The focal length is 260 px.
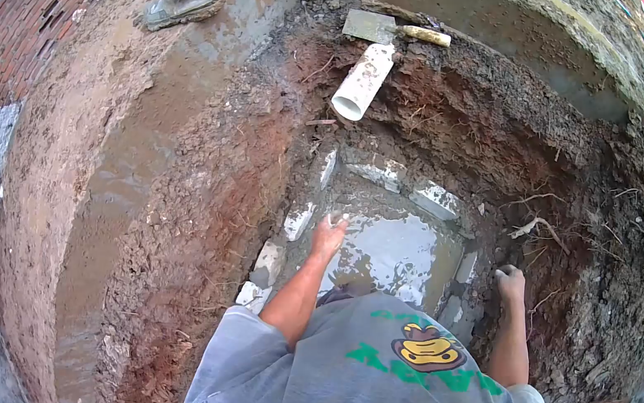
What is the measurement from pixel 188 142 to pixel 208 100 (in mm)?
106

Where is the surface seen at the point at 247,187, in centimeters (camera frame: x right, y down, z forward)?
(-21.0, -4.1, 70.2)

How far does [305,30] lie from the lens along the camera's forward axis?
0.620 metres

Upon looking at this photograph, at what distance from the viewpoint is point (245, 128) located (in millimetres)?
601

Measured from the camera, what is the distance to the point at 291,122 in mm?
788

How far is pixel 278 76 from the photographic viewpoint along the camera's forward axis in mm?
630

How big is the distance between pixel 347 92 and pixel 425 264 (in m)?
0.892

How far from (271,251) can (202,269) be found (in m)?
0.385

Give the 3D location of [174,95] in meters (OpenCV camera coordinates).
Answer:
(-0.301, -0.216, 0.427)

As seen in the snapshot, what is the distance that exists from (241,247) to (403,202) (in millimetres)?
738

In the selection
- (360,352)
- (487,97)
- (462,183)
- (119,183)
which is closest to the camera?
(360,352)

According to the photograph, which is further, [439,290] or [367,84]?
[439,290]

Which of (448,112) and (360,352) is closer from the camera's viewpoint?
(360,352)

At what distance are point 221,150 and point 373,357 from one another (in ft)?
1.761

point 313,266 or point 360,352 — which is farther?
point 313,266

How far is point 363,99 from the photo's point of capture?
576 millimetres

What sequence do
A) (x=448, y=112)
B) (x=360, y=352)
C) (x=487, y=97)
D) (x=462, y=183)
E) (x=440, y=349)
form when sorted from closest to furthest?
1. (x=360, y=352)
2. (x=440, y=349)
3. (x=487, y=97)
4. (x=448, y=112)
5. (x=462, y=183)

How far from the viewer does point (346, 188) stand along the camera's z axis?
120.6 centimetres

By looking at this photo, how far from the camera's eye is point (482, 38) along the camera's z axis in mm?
461

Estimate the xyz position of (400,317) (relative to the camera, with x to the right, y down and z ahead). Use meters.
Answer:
(0.134, 0.197, 0.390)

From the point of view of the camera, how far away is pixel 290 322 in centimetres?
39.5

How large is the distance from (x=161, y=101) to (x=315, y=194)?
2.524 feet

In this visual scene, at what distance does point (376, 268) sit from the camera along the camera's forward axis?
114.5cm
